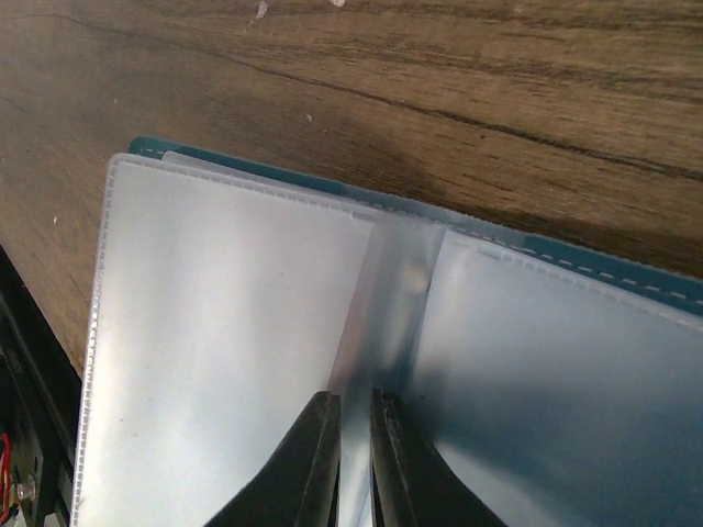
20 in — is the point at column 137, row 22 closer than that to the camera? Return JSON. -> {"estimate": true}
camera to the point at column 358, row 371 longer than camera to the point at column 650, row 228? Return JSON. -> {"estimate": true}
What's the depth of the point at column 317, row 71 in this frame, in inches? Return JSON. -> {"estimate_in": 4.5}
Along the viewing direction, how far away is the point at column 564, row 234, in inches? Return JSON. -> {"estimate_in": 3.0}
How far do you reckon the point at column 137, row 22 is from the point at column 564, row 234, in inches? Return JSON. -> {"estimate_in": 7.8}
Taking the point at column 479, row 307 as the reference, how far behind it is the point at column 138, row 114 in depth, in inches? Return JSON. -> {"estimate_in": 4.3}
